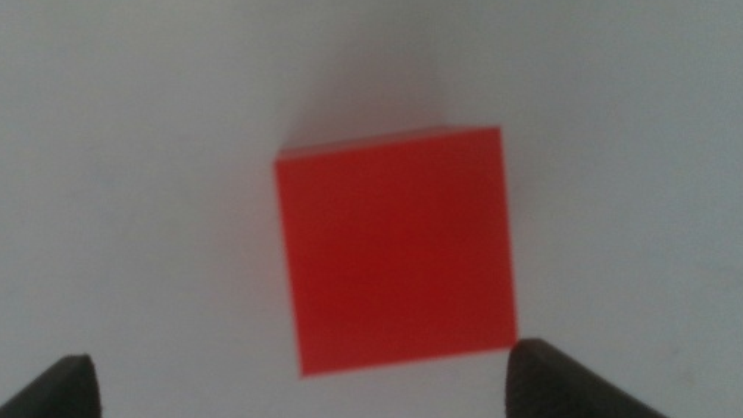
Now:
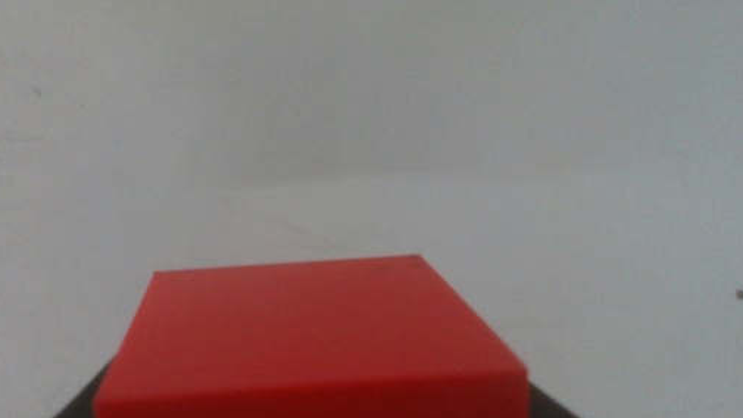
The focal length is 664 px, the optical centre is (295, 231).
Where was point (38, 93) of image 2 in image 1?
hidden
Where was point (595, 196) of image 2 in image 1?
out of view
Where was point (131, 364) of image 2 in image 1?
on the gripper
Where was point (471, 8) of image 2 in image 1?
out of view
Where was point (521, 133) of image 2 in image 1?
out of view
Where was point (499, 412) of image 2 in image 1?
on the gripper
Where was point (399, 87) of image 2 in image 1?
out of view
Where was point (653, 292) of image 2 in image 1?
out of view
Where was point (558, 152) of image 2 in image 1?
out of view
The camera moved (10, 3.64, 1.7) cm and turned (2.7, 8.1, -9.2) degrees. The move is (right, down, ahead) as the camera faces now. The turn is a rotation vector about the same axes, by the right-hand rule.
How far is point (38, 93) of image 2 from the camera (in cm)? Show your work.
Match in image 1: hidden, so can't triangulate
Estimated depth: about 18.3 cm
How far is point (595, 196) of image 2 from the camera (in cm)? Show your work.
Match in image 1: out of view, so can't triangulate
Estimated depth: about 20.2 cm
